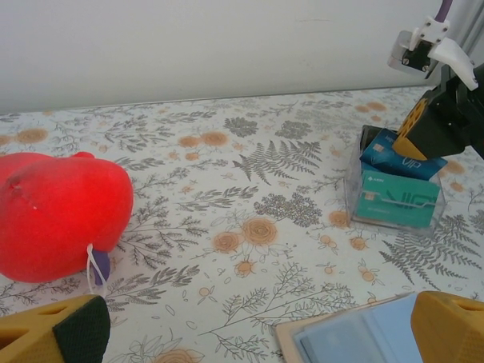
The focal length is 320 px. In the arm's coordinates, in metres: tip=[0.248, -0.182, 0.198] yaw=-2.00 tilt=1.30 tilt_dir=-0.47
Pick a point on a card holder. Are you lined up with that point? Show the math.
Card holder: pixel (352, 352)
Spot straight below the gripper: below the picture
Gap right in the picture ≈ 0.103 m
Gap up in the picture ≈ 0.067 m
Picture right, in the arm's axes = (cos(yaw), sin(yaw)) = (cos(-2.00), sin(-2.00)) = (-0.416, -0.909)
Picture up, in the arm's axes = (-sin(yaw), cos(yaw)) = (0.909, -0.416)
Move = gap right × picture right + gap up × picture up = 0.103 × (-0.416, -0.909) + 0.067 × (0.909, -0.416) = (0.018, -0.121) m
Target = tip + move = (0.248, -0.182) + (0.018, -0.121) = (0.266, -0.303) m
Distance to move = √(0.018² + (-0.121)²) = 0.122 m
Lined up (within 0.02 m)? 0.122 ≥ 0.02, so no
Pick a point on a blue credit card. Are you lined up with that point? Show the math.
Blue credit card: pixel (392, 156)
Spot straight below the gripper: below the picture
Gap right in the picture ≈ 0.178 m
Gap up in the picture ≈ 0.267 m
Picture right, in the arm's axes = (cos(yaw), sin(yaw)) = (cos(-2.00), sin(-2.00)) = (-0.416, -0.909)
Picture up, in the arm's axes = (-sin(yaw), cos(yaw)) = (0.909, -0.416)
Move = gap right × picture right + gap up × picture up = 0.178 × (-0.416, -0.909) + 0.267 × (0.909, -0.416) = (0.169, -0.273) m
Target = tip + move = (0.248, -0.182) + (0.169, -0.273) = (0.417, -0.455) m
Distance to move = √(0.169² + (-0.273)²) = 0.321 m
Lined up (within 0.02 m)? 0.321 ≥ 0.02, so no
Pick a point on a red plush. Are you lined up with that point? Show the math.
Red plush: pixel (56, 217)
Spot straight below the gripper: below the picture
Gap right in the picture ≈ -0.145 m
Gap up in the picture ≈ 0.123 m
Picture right, in the arm's axes = (cos(yaw), sin(yaw)) = (cos(-2.00), sin(-2.00)) = (-0.416, -0.909)
Picture up, in the arm's axes = (-sin(yaw), cos(yaw)) = (0.909, -0.416)
Move = gap right × picture right + gap up × picture up = -0.145 × (-0.416, -0.909) + 0.123 × (0.909, -0.416) = (0.172, 0.081) m
Target = tip + move = (0.248, -0.182) + (0.172, 0.081) = (0.420, -0.101) m
Distance to move = √(0.172² + 0.081²) = 0.190 m
Lined up (within 0.02 m)? 0.190 ≥ 0.02, so no
